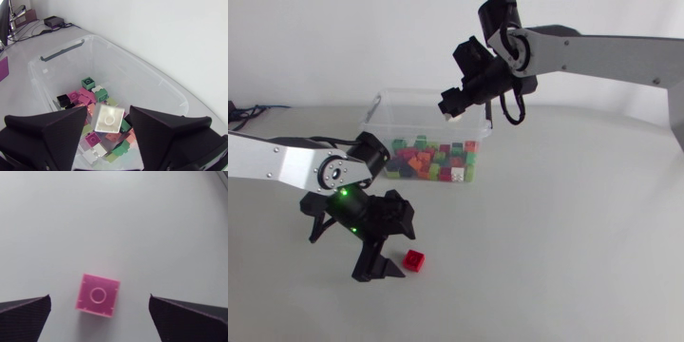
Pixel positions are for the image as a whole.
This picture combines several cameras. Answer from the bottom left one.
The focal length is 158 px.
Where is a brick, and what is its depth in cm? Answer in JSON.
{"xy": [98, 293], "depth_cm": 13.1}
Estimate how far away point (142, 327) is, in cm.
13.8
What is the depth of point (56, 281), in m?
0.154
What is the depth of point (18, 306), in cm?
6.7
